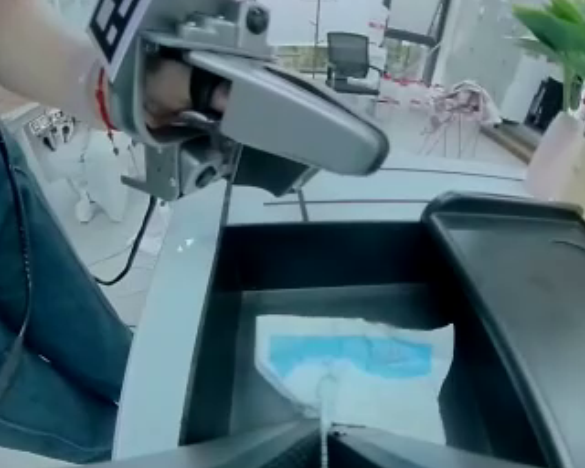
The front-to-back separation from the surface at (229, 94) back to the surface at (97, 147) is 1.31 metres.
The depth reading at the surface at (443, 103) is 1.35 metres.
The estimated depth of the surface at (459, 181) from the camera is 0.34 metres.
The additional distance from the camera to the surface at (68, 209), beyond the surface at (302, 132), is 1.79 metres.
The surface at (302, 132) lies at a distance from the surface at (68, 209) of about 2.53 metres.
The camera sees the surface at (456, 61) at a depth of 3.09 metres.
